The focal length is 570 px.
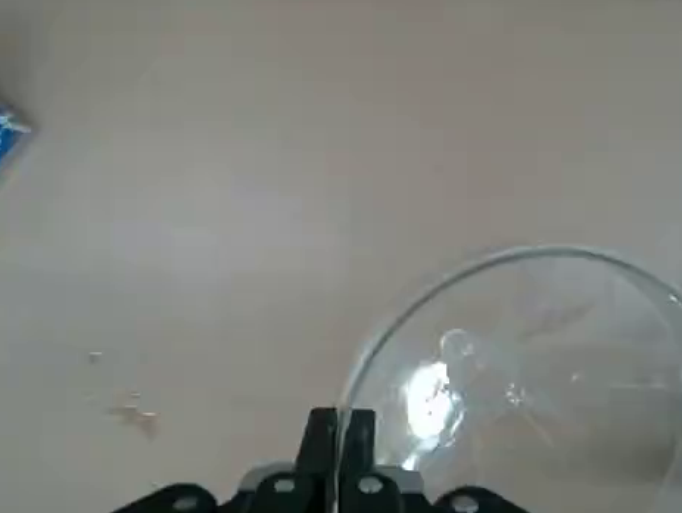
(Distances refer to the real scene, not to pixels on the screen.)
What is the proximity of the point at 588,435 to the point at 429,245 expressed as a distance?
34.3 cm

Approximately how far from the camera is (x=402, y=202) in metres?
0.519

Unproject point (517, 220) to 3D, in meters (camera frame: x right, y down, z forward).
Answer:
(0.157, -0.032, 0.500)

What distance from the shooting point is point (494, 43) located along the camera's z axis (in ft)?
1.654

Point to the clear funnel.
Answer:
(550, 409)

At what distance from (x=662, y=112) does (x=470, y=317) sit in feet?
1.348

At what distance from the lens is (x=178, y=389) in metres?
0.558

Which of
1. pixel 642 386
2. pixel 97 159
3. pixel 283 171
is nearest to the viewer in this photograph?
pixel 642 386

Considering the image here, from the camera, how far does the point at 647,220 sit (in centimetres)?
47.9

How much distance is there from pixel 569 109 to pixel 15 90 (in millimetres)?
539

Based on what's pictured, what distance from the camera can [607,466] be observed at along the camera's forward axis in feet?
0.579

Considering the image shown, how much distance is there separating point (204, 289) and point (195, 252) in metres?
0.036

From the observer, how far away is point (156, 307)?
563mm

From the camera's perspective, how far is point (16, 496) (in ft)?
1.935

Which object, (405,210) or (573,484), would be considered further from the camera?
(405,210)

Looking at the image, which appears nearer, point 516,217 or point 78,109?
point 516,217

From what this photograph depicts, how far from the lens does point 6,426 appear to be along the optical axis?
0.593 meters

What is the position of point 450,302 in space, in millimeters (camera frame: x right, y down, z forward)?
(33, 14, 171)
